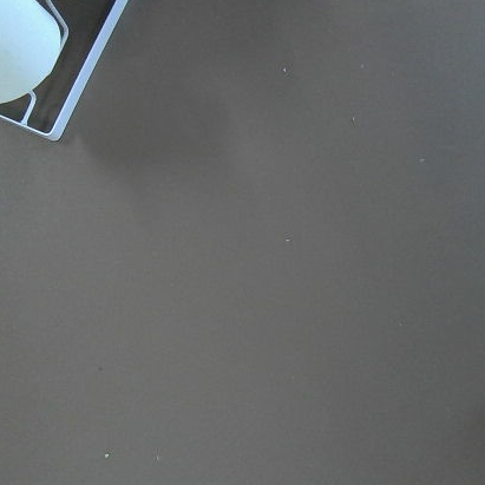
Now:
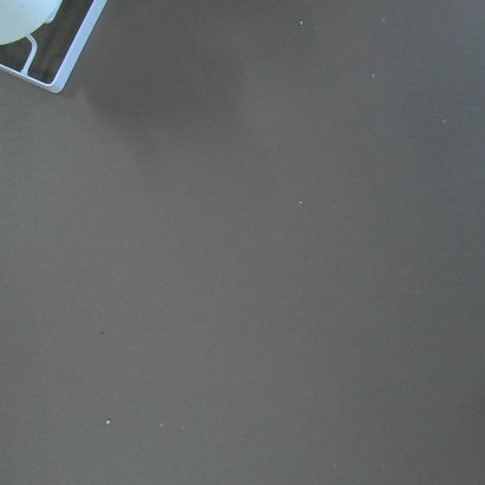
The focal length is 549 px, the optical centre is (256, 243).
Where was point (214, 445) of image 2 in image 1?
[208, 476]
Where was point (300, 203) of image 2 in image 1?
[287, 241]
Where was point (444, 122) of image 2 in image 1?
[422, 160]
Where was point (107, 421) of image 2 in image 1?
[106, 455]
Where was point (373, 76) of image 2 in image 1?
[353, 118]
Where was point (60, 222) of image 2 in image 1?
[59, 263]
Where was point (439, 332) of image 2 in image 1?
[423, 362]
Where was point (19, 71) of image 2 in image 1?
[19, 121]
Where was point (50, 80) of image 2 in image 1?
[48, 129]
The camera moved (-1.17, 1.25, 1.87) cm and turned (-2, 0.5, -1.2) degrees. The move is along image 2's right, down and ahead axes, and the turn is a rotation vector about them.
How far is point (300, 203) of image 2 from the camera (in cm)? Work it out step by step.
Same point in image 1: (287, 241)
Lens distortion: small
Corrected for the turn = (287, 241) rotated by (2, -0.5, 1.2) degrees = (282, 222)
Shift in y = 222 − 203 = 19 px
Pixels from centre = 222 − 243 = -21 px
Depth = (focal length × move down − pixels from centre × move ahead) / shift = (549 × 1.25 − (-21) × 1.87) / 19 = (686.25 − (-39.27)) / 19 = 725.52 / 19 = 38.2 cm
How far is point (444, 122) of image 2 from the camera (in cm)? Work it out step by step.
Same point in image 1: (422, 160)
Lens distortion: small
Corrected for the turn = (422, 160) rotated by (2, -0.5, 1.2) degrees = (420, 144)
Shift in x = 420 − 444 = -24 px
Pixels from centre = 420 − 256 = 164 px
Depth = (focal length × move right − pixels from centre × move ahead) / shift = (549 × (-1.17) − 164 × 1.87) / (-24) = (-642.33 − 306.68) / (-24) = -949.01 / (-24) = 39.5 cm
